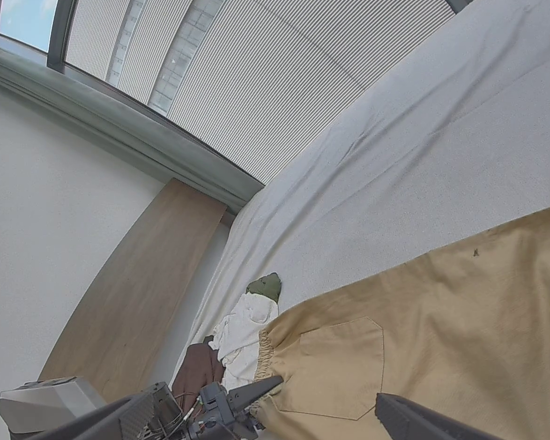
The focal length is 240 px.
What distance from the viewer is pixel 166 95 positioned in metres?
1.26

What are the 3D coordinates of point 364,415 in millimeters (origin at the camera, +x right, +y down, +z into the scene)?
(93, 187, 182)

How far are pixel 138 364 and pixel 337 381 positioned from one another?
89.1 centimetres

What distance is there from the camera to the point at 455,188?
30.2 cm

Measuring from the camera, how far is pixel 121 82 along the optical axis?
123.3 centimetres

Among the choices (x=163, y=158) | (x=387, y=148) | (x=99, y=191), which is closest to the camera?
(x=387, y=148)

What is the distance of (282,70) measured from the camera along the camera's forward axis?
43.17 inches

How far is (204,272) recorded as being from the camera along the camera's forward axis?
1203 millimetres

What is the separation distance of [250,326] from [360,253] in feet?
0.87

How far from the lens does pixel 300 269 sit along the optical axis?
20.63 inches

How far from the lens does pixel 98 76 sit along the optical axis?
1203mm

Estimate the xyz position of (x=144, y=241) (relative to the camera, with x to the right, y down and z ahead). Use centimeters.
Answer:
(-64.2, 8.3, 110.6)

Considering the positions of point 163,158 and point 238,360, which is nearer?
point 238,360

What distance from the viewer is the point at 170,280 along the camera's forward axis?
105.4 cm

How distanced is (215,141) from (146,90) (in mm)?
510

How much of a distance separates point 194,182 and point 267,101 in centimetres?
60.6

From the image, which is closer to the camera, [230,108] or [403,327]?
[403,327]

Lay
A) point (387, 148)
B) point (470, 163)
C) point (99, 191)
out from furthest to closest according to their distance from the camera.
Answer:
point (99, 191), point (387, 148), point (470, 163)

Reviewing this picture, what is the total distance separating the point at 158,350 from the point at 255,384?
79.8 cm

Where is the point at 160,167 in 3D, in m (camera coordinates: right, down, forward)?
(-0.664, -0.333, 1.369)

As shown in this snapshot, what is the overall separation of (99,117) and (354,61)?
4.376 feet

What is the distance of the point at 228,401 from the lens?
0.25 m

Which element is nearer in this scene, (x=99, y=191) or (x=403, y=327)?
(x=403, y=327)
